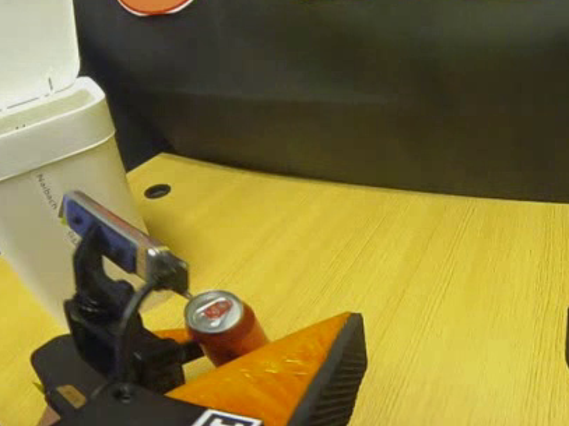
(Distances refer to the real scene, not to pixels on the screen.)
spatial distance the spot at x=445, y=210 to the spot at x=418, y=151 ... 11.2 cm
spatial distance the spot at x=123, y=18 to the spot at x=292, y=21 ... 40.4 cm
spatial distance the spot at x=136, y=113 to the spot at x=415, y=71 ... 63.7 cm
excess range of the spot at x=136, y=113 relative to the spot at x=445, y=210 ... 27.4 cm
